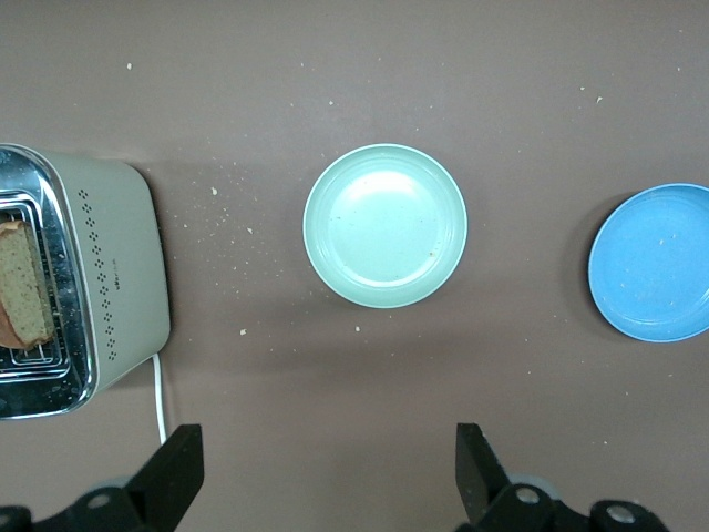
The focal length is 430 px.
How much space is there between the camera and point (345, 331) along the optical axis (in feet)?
1.846

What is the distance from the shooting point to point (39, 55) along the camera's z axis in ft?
1.686

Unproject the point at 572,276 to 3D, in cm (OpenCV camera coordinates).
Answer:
(27.4, 0.7, 54.7)

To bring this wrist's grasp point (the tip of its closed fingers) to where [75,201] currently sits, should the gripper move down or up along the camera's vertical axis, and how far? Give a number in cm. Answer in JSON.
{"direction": "up", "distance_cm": 12.5}

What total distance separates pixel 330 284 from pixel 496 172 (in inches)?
9.76

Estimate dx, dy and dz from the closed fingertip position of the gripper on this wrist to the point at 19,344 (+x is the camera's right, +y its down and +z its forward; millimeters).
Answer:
(-266, -2, 183)

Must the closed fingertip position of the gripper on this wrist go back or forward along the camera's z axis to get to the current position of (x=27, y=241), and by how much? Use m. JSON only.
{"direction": "forward", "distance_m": 0.199}

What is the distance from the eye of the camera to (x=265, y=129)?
1.719 ft

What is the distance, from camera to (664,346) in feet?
1.833

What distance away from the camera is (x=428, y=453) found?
0.588m

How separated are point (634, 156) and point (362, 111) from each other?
1.111 ft

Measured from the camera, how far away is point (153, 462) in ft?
0.402

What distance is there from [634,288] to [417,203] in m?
0.297

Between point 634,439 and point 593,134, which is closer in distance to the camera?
point 593,134

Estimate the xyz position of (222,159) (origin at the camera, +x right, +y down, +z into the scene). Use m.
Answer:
(-0.168, -0.138, 0.530)

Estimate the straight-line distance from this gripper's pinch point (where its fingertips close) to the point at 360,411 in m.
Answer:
0.435

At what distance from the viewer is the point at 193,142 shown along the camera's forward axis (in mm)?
527

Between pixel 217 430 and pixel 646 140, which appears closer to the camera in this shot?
pixel 646 140

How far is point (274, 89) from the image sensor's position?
0.517 meters

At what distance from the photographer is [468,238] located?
0.543 metres

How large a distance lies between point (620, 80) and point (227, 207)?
504 mm

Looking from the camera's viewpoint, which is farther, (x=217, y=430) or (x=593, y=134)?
(x=217, y=430)

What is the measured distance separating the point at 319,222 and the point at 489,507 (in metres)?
0.447

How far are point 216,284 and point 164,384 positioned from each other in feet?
0.518

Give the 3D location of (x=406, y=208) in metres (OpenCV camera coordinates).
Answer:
(0.059, -0.076, 0.532)
